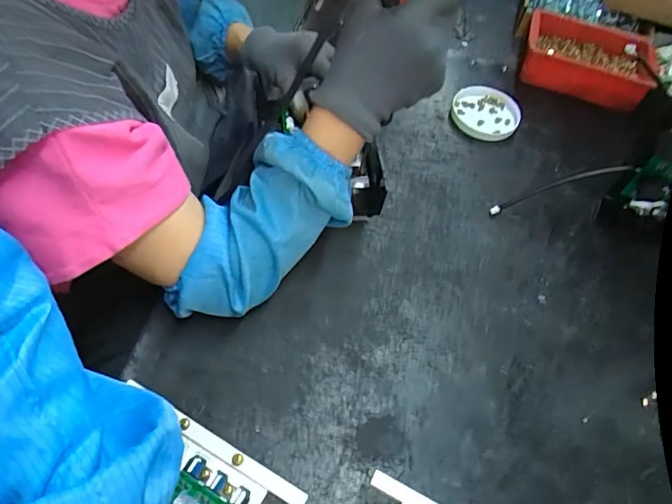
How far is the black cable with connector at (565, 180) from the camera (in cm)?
63.9
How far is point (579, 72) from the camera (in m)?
0.807
